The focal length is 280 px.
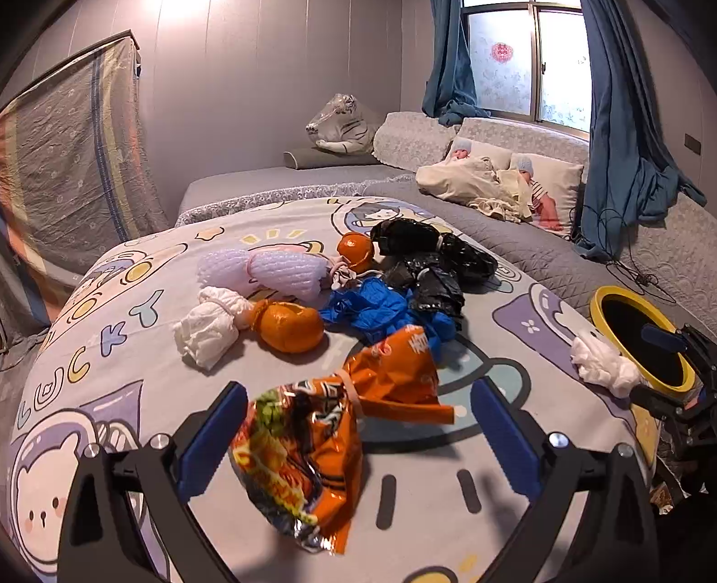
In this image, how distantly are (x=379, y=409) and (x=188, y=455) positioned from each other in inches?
3.90

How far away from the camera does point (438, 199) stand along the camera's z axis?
1138mm

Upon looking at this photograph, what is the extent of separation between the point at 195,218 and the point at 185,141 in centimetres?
105.7

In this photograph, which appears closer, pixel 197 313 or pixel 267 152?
pixel 197 313

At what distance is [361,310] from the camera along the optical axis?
0.232 meters

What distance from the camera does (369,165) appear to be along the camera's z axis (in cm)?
197.2

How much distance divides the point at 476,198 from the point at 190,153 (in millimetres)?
1908

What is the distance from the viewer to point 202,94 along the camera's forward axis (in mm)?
1387

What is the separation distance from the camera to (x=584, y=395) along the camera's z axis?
0.161 meters

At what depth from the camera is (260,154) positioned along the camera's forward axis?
74.46 inches

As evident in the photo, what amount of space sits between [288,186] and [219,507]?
140.1cm

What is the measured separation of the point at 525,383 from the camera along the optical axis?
7.19 inches

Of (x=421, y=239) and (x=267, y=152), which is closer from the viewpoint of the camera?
(x=421, y=239)

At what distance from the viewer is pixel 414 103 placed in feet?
6.877

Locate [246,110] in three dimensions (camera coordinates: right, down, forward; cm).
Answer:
(-83.0, -136.4, 164.8)

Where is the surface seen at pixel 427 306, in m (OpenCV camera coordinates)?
(0.050, 0.011, 0.199)

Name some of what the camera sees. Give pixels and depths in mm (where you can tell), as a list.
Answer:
- knotted black plastic bag (431, 259): 270 mm
- blue plastic bag (377, 309): 226 mm
- pale foam fruit net (277, 273)
- crumpled orange snack wrapper (313, 450): 122 mm
- cartoon-printed bedspread (109, 359)
- orange peel (290, 327): 205 mm

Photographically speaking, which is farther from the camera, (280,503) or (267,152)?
(267,152)
